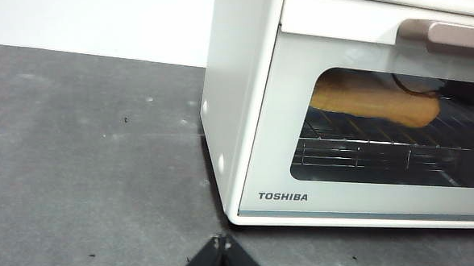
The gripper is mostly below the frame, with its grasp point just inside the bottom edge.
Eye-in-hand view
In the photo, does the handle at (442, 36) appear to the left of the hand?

No.

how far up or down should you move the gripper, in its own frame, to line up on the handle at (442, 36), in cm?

In the gripper's own frame, the vertical correction needed to align with the handle at (442, 36) is 7 cm up.

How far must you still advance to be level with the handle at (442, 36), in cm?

Along the gripper's pointing direction, the handle at (442, 36) lies ahead of the fingertips by 11 cm.

